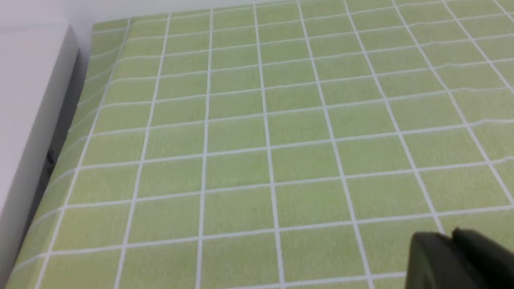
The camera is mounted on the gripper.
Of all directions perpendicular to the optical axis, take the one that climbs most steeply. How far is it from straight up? Approx. 40°
